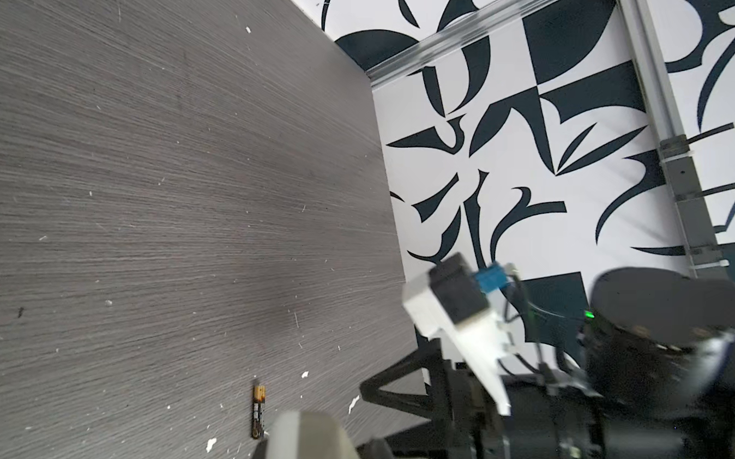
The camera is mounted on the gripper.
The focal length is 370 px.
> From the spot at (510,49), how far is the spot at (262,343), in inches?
27.6 inches
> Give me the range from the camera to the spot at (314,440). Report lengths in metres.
0.067 metres
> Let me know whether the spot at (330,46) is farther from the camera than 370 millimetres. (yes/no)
yes
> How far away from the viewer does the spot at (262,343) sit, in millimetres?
345 millimetres
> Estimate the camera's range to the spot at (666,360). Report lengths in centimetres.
19.4 centimetres
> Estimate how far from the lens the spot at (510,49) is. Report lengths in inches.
30.1 inches
